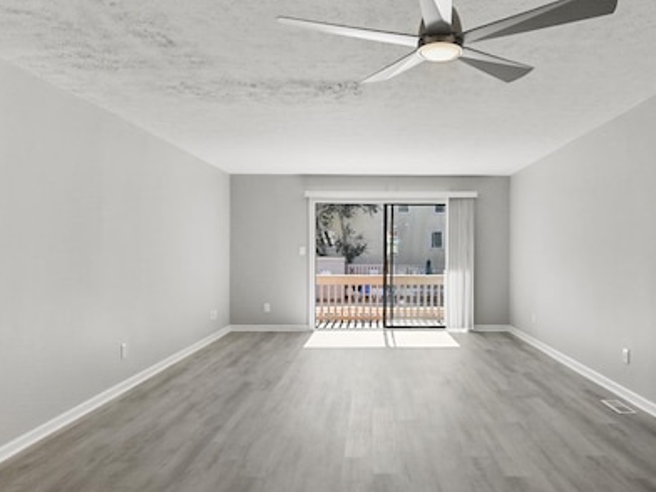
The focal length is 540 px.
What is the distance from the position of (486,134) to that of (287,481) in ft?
12.3

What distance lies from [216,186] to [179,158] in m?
1.39

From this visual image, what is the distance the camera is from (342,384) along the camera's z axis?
4.85 meters

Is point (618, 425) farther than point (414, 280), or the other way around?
point (414, 280)

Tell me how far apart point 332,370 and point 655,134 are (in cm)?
354

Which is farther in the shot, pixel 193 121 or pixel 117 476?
pixel 193 121

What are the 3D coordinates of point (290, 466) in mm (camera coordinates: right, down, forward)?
(-203, 1223, 2947)

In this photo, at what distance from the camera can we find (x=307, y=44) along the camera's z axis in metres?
3.08

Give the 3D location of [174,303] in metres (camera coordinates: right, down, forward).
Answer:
(-1.66, 0.65, 6.06)

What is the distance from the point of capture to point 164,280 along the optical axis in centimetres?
576

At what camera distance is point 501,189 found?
7972mm

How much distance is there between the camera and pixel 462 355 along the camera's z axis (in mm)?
6103

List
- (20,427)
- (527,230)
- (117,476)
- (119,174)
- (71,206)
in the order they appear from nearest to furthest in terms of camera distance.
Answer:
(117,476) → (20,427) → (71,206) → (119,174) → (527,230)

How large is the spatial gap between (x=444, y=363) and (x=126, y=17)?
4.33m

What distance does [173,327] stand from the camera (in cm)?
601

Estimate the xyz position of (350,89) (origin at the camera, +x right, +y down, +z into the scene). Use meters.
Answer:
(0.17, -1.10, 3.90)

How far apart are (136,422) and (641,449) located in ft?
10.9

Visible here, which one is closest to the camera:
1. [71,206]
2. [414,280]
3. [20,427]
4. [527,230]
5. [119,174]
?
[20,427]

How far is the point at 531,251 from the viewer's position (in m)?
6.91

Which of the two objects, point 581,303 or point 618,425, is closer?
point 618,425

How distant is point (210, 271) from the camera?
24.0 ft

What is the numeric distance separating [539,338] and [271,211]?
4.22 m

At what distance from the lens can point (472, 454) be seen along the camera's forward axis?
3038mm
